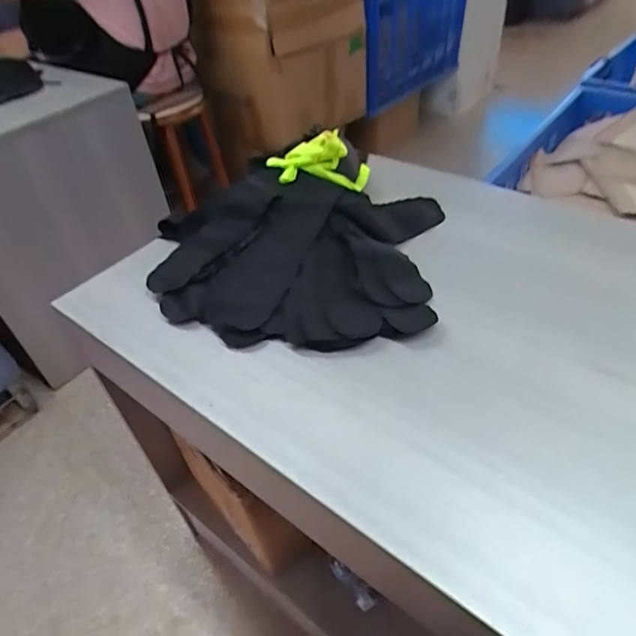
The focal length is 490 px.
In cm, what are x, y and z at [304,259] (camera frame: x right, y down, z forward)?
(-1.7, -7.7, 64.3)

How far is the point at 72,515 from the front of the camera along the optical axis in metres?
1.224

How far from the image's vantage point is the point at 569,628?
1.165ft

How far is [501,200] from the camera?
0.751 m

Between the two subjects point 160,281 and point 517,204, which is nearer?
point 160,281

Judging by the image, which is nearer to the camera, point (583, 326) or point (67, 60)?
point (583, 326)

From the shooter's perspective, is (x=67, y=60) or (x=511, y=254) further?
(x=67, y=60)

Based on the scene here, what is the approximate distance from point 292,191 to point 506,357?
14.71 inches

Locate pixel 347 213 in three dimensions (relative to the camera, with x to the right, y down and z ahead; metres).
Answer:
(0.042, -0.147, 0.686)

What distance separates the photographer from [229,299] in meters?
0.619

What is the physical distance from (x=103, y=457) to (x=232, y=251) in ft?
2.958

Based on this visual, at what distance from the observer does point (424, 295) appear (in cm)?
61.9

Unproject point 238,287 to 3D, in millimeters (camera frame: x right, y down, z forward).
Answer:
(-101, -39, 626)

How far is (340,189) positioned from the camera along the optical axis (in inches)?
28.27

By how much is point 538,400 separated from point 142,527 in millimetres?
1020

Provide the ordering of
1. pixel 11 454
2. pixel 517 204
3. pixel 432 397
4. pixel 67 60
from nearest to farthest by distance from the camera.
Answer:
pixel 432 397 → pixel 517 204 → pixel 11 454 → pixel 67 60

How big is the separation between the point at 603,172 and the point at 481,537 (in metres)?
1.233

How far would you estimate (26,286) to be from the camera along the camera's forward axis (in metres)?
1.453

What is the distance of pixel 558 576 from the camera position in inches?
14.93

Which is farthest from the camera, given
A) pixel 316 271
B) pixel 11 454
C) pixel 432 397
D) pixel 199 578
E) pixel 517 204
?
pixel 11 454

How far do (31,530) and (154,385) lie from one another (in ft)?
3.031

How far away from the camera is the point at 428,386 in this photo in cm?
52.2

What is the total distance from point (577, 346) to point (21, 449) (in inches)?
55.16
